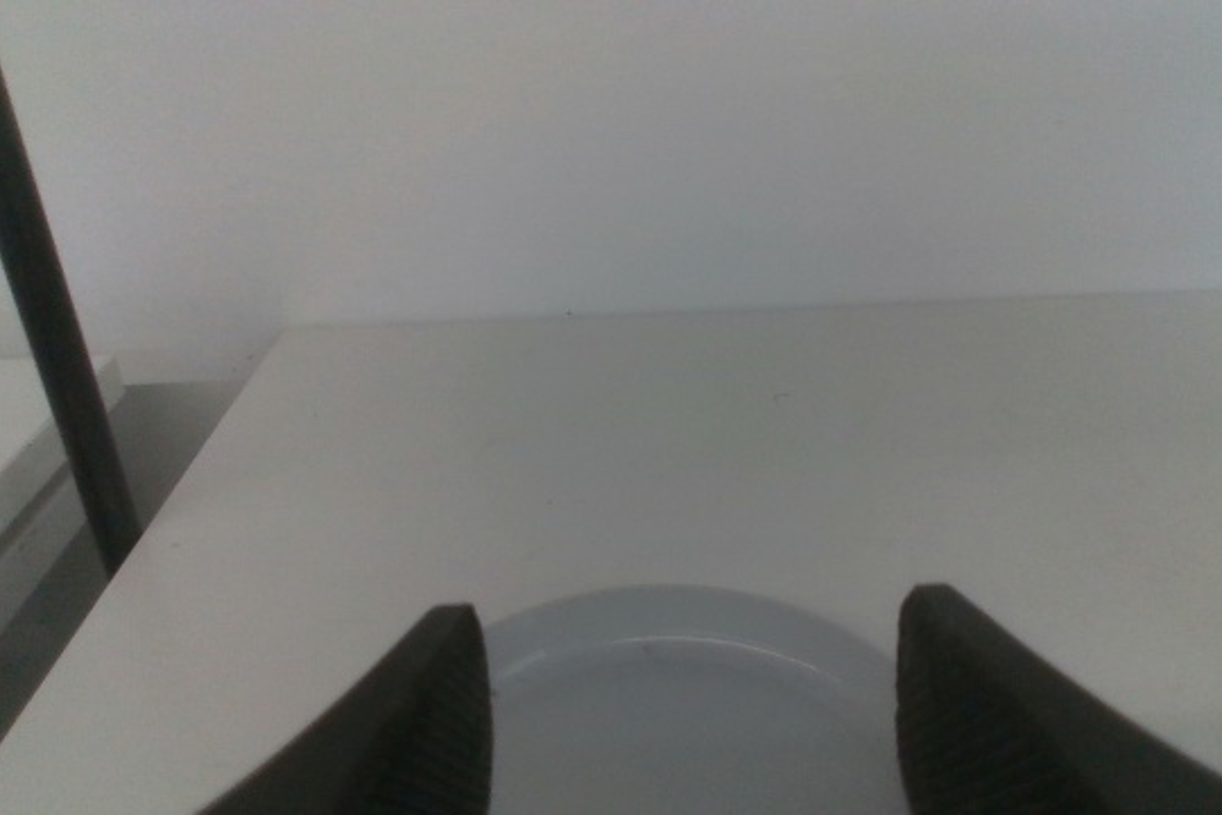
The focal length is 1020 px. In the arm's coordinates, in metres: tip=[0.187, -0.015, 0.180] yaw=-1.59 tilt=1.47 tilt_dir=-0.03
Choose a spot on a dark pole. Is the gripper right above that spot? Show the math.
Dark pole: at (35, 297)
Spot straight below the gripper: below the picture
Offset right in the picture: about -0.243 m
Offset up in the picture: about 0.282 m
Picture right, in the arm's axes = (cos(yaw), sin(yaw)) = (cos(-1.59), sin(-1.59)) = (-0.019, -1.000)
Picture up, in the arm's axes = (-sin(yaw), cos(yaw)) = (1.000, -0.019)
Move = offset right * picture right + offset up * picture up = -0.243 * (-0.019, -1.000) + 0.282 * (1.000, -0.019) = (0.287, 0.238) m
Target = tip + move = (0.187, -0.015) + (0.287, 0.238) = (0.474, 0.223) m
Distance to move = sqrt(0.287^2 + 0.238^2) = 0.373 m
Lined up (within 0.02 m)? 0.373 >= 0.02, so no
